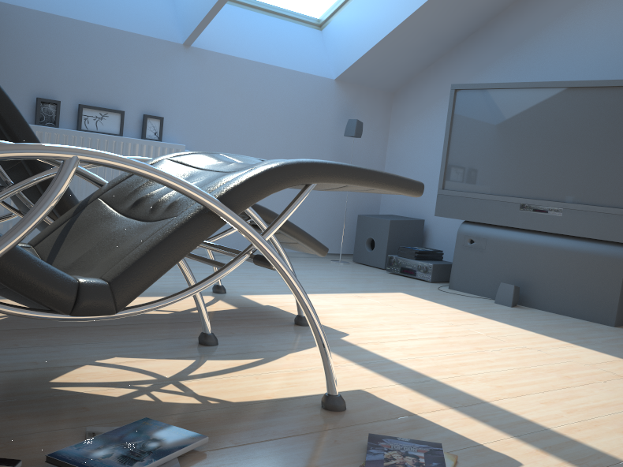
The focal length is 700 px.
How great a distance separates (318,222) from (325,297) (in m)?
2.01

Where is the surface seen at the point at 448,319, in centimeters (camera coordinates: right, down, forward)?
(73, 46, 369)

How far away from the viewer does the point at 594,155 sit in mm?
4216

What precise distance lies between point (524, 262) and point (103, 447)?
3.50 metres

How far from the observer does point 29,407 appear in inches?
71.0

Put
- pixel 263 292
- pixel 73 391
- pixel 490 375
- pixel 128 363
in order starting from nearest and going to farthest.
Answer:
1. pixel 73 391
2. pixel 128 363
3. pixel 490 375
4. pixel 263 292

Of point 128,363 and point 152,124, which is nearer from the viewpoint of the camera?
point 128,363

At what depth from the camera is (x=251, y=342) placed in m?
2.73

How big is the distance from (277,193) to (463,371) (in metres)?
3.28

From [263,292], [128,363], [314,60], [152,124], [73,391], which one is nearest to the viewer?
[73,391]

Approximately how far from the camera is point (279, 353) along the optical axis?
8.55ft

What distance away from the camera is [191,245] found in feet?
5.68

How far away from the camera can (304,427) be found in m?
1.85

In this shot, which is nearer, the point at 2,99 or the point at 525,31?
the point at 2,99

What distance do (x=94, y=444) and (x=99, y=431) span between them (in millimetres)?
119

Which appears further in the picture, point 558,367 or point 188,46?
point 188,46

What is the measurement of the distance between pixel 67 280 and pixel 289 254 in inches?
168

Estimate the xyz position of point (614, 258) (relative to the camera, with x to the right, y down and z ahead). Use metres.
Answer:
(1.78, 0.15, 4.06)

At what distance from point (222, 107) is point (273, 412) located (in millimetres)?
3669

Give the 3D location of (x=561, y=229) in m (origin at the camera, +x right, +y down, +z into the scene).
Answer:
(1.57, -0.03, 4.34)

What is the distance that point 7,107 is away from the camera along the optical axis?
7.77 feet

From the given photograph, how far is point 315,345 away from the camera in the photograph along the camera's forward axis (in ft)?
9.16

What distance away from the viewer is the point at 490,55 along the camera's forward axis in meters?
5.43
